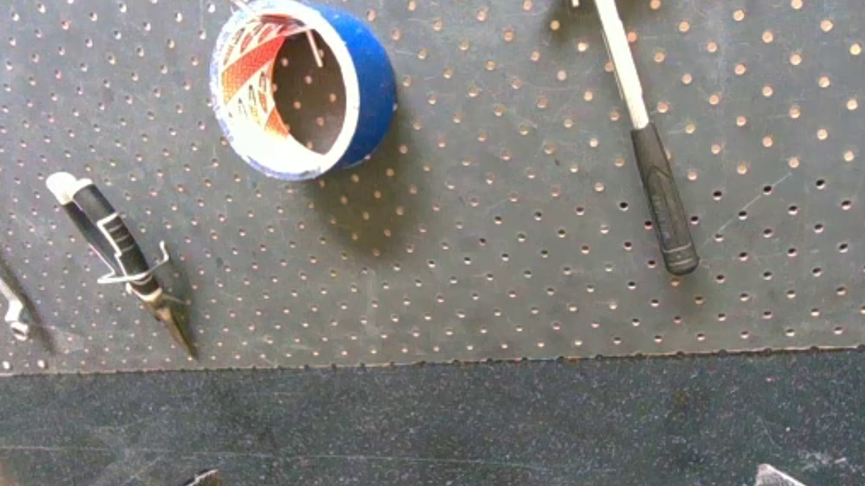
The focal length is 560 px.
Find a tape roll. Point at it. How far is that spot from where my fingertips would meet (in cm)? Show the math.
Where the fingertips would meet: pixel (491, 477), depth ≈ 9.9 cm
Tape roll: pixel (275, 19), depth ≈ 29.3 cm
Ahead = object depth - fingertip depth = 29.3 - 9.9 = 19.4 cm
Right of the fingertips ≈ -11.3 cm
Down from the fingertips ≈ -18.2 cm
Distance = sqrt(ahead^2 + right^2 + down^2) = sqrt(19.4^2 + (-11.3)^2 + (-18.2)^2) = 28.9 cm
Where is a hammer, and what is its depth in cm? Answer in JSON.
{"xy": [657, 179], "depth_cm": 30.5}
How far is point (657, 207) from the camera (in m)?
0.311
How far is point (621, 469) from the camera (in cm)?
29.3
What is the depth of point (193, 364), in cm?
48.3
